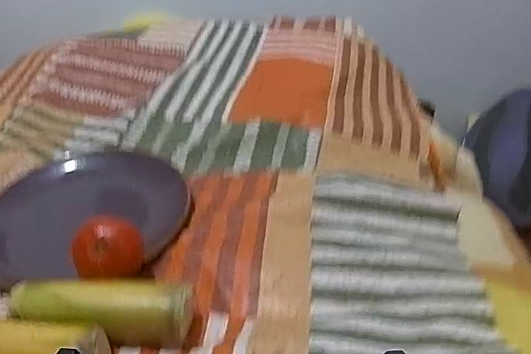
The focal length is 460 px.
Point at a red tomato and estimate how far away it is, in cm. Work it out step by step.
Position in the image: (109, 246)
Opposite edges: (71, 246), (143, 246)
Size in pixels = 143 - 71 = 72 px
Real size: about 4.6 cm
Distance = focal length * real size / size in pixels = 460 * 4.6 / 72 = 29.4 cm
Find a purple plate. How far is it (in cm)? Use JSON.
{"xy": [27, 230], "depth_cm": 36.6}
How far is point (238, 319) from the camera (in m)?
0.28
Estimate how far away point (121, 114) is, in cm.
52.9
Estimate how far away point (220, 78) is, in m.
0.58
